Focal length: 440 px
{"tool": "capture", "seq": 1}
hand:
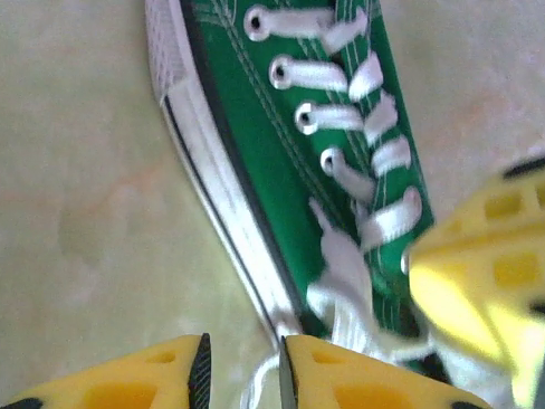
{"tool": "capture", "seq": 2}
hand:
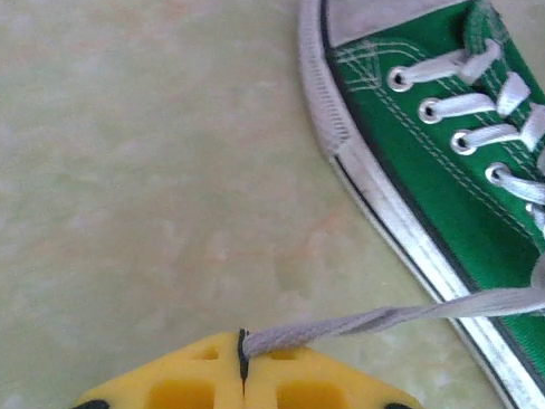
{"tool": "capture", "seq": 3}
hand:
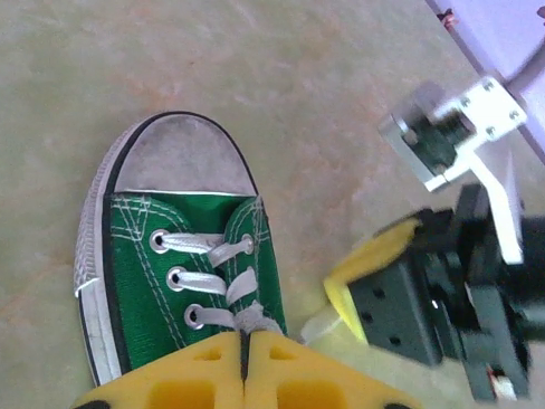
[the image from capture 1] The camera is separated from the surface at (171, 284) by 14.4 centimeters.
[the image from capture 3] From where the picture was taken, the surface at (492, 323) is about 17.5 centimeters away.
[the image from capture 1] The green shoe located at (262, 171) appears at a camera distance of 13.6 centimeters.
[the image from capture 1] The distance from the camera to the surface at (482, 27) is 26.4 centimeters.
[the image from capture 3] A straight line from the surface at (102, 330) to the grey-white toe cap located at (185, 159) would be 8.1 centimeters long.
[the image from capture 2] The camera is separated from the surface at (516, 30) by 23.5 centimeters.
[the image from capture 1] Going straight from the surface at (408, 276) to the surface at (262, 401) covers 6.7 centimeters.
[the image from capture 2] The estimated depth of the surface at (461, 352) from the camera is 17.9 centimeters.
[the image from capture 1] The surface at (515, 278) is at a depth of 10.9 centimeters.
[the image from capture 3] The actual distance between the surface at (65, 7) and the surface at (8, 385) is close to 20.9 centimeters.
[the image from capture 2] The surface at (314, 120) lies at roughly 18.9 centimeters from the camera.
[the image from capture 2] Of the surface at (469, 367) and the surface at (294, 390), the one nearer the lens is the surface at (294, 390).
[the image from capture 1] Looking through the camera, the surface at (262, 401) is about 15.5 centimeters away.
